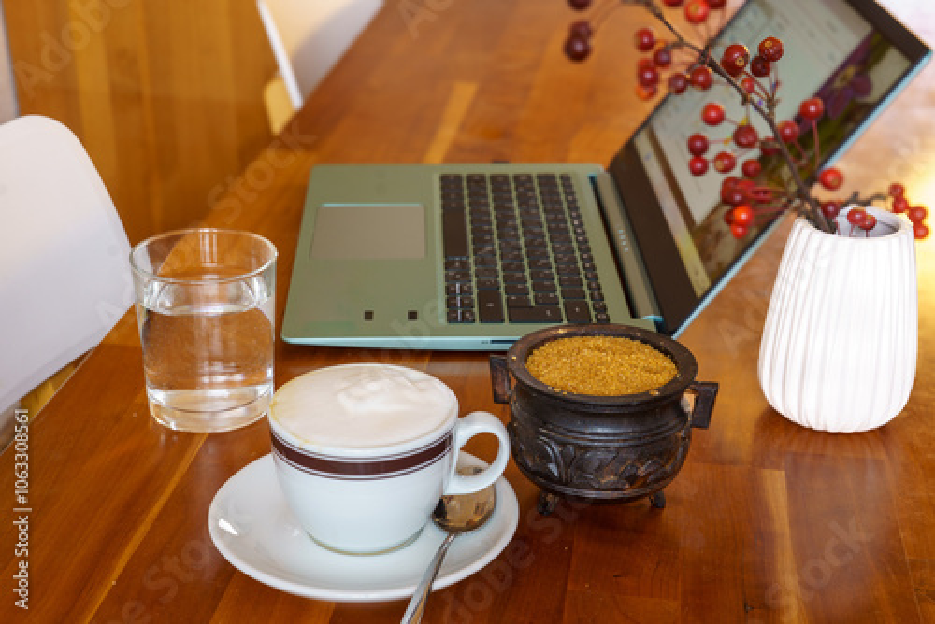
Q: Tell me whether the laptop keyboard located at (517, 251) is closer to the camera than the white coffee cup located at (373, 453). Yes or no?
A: No
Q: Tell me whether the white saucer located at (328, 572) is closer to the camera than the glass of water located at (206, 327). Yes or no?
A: Yes
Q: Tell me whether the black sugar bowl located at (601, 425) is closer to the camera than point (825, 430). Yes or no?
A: Yes
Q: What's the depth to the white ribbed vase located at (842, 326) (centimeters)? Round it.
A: Approx. 93 cm
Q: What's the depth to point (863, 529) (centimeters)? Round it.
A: Approx. 88 cm
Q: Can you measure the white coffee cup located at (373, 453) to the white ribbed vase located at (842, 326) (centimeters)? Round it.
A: Approx. 30 cm
